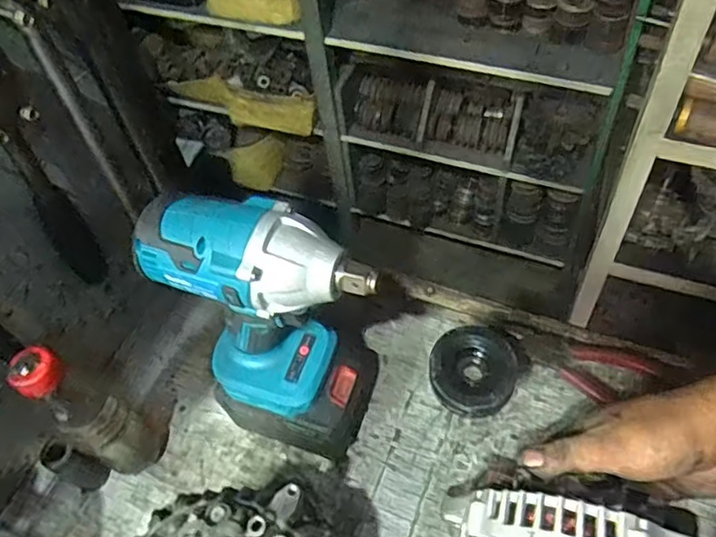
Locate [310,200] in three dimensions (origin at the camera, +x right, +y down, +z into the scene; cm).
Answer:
(-14.3, -21.2, 180.7)

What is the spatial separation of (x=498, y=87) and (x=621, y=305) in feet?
1.896

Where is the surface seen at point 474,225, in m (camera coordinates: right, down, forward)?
(0.331, -0.124, 1.659)

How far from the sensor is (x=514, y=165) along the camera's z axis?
137.5cm

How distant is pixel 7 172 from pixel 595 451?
0.449 meters

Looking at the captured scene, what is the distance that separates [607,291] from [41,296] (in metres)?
1.165

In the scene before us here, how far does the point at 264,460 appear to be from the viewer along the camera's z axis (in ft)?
1.845

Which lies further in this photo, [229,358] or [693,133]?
[693,133]

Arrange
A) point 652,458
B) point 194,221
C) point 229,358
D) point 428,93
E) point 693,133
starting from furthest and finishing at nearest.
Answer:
1. point 428,93
2. point 693,133
3. point 229,358
4. point 652,458
5. point 194,221

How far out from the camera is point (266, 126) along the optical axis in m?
1.530

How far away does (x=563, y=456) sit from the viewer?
41.0 centimetres

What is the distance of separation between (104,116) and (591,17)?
0.967 meters

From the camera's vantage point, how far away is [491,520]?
404 mm

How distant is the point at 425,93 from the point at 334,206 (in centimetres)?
50.4

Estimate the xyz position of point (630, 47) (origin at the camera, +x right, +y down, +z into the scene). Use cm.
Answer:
(52.3, -42.3, 108.3)

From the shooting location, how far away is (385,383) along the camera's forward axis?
0.595 m

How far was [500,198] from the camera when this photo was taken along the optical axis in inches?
59.75

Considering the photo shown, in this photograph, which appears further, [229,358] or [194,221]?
[229,358]

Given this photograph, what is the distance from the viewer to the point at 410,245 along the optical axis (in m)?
1.829

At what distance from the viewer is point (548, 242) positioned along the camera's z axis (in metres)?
1.582

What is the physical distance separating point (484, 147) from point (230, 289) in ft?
3.824

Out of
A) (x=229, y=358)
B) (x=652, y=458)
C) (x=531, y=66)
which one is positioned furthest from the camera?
(x=531, y=66)

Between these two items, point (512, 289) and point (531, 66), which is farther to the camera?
point (512, 289)
